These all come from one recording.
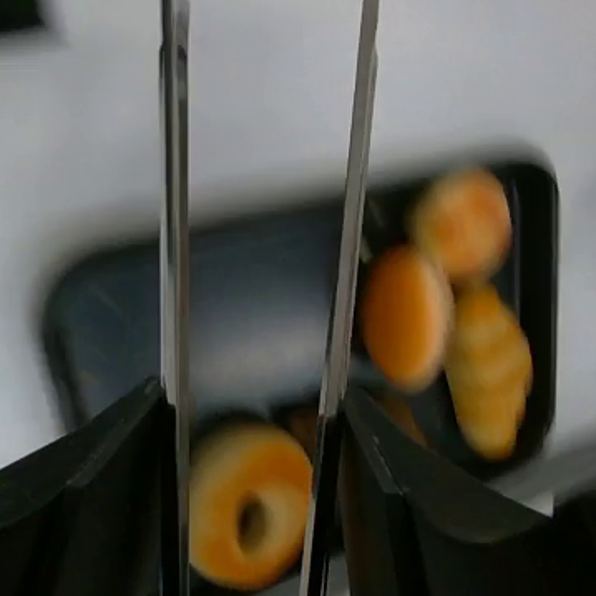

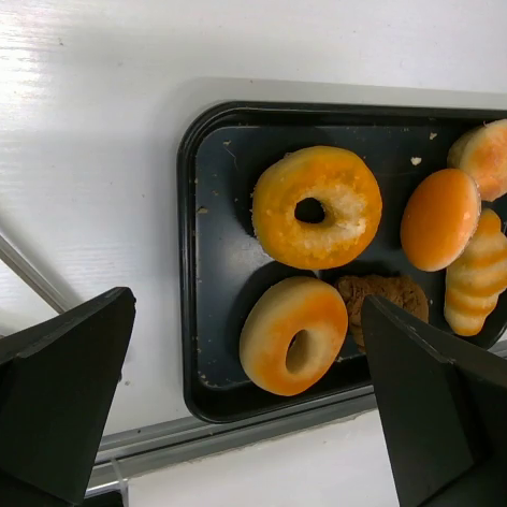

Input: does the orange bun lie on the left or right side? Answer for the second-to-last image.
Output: right
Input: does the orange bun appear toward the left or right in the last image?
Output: right
